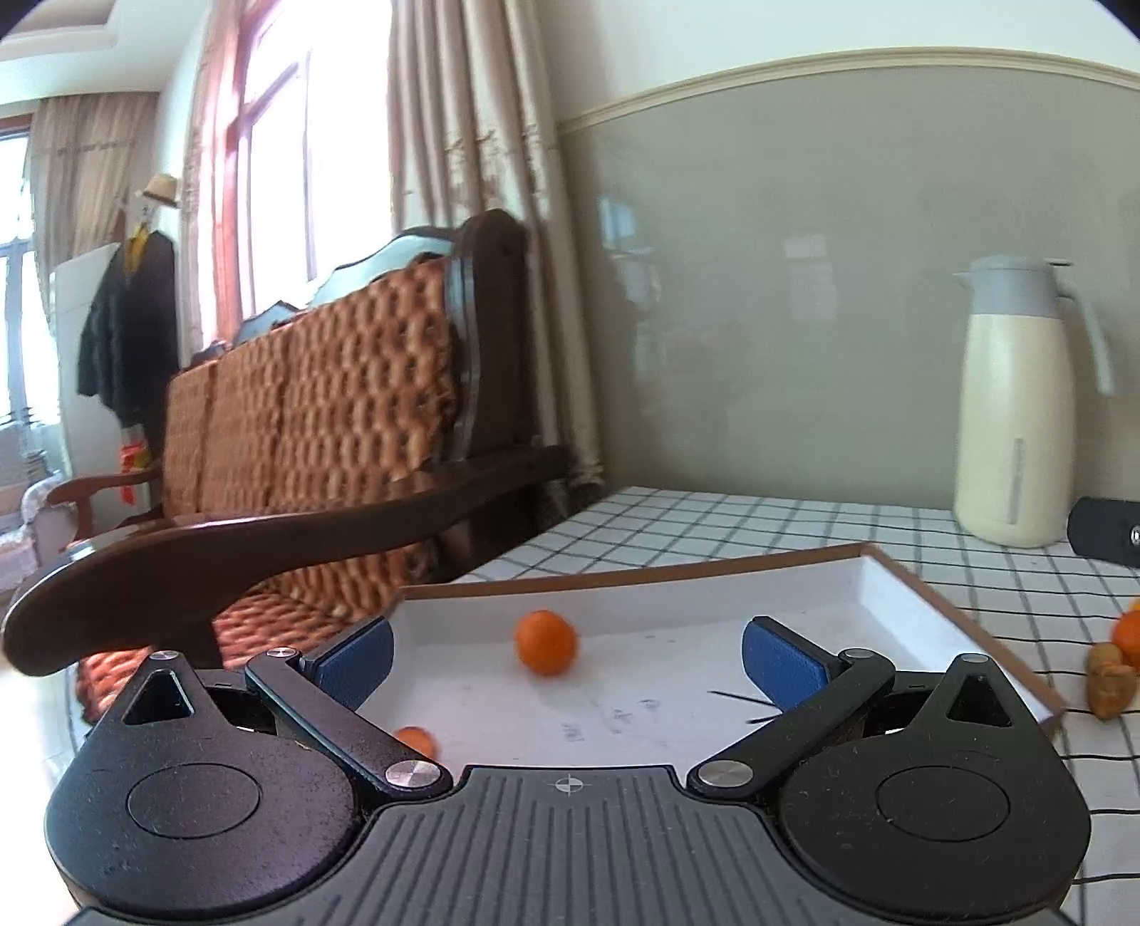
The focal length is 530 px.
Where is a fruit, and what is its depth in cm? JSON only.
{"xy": [543, 638], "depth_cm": 29.9}
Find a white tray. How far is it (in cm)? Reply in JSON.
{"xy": [659, 631], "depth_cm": 34.6}
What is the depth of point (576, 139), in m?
0.668
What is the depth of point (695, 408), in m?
0.685
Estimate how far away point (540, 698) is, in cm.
29.0
